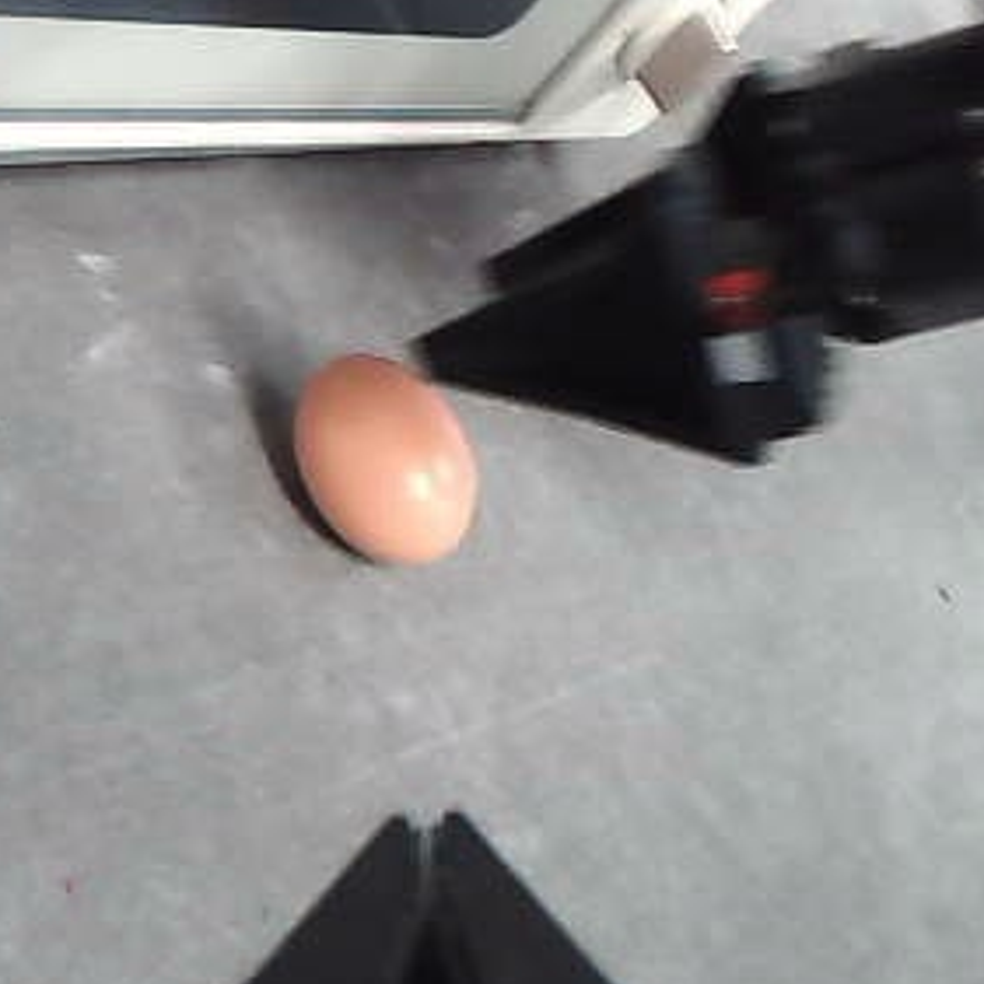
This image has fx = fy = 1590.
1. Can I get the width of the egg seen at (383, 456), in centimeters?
4.3
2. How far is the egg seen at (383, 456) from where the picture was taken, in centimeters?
40.4
